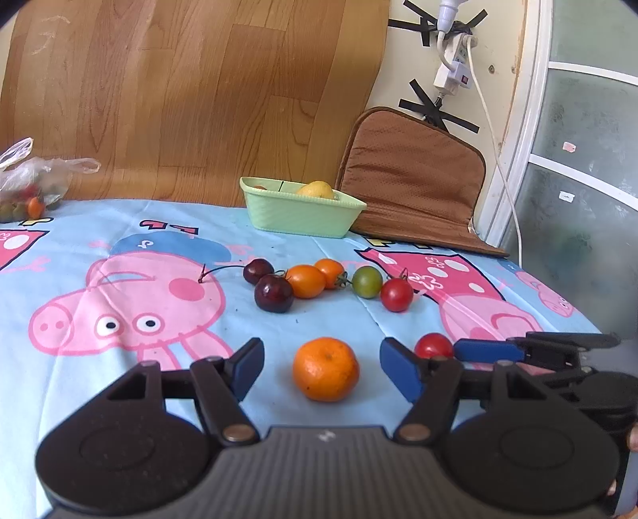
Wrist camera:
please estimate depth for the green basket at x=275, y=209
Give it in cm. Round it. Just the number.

36

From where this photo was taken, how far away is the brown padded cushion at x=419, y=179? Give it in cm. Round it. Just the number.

58

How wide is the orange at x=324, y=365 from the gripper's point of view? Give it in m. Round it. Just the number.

0.04

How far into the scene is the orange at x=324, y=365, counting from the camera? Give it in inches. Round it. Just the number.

6

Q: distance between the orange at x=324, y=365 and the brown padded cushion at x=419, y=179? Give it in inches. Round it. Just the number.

21

